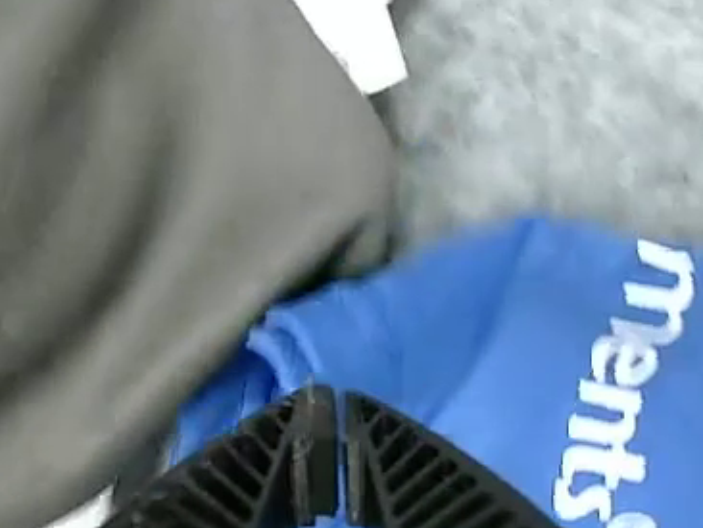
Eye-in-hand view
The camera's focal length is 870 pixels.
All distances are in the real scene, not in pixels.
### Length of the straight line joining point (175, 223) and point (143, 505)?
89 mm

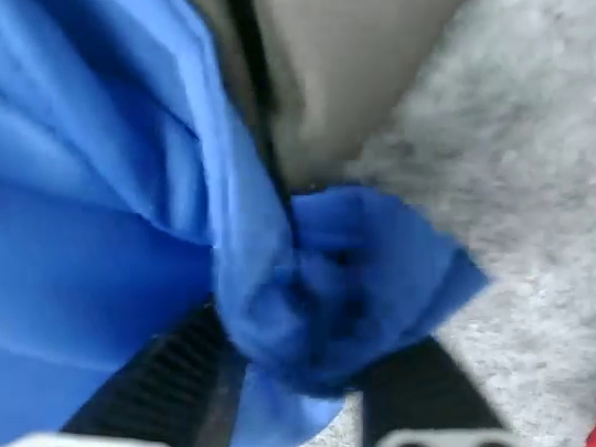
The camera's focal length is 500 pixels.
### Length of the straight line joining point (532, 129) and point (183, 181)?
70 mm

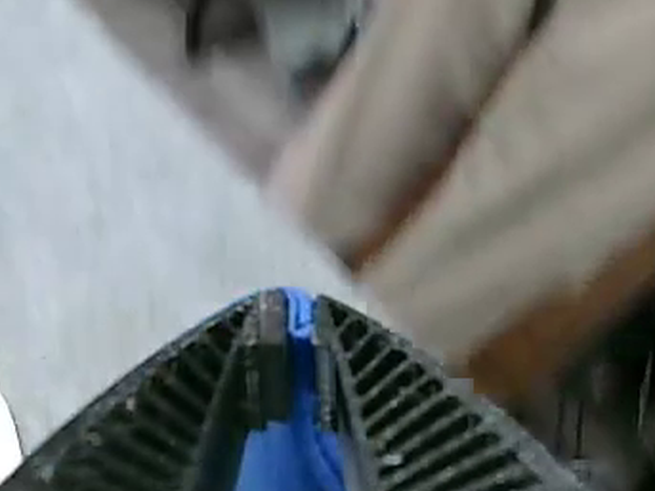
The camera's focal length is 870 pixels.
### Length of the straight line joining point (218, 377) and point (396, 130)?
743 mm

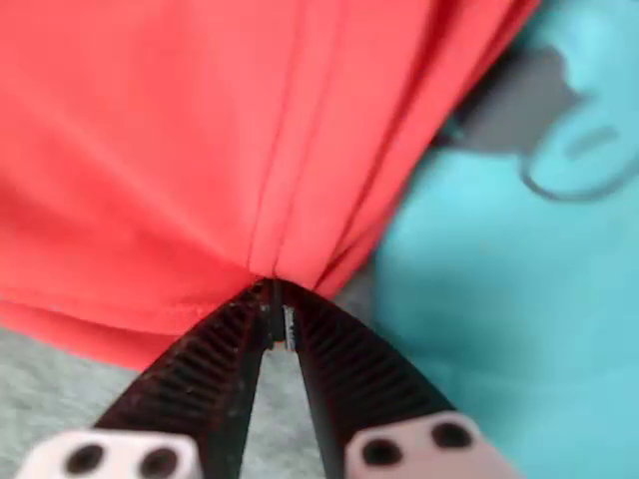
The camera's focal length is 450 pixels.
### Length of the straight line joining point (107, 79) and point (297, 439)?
123 mm

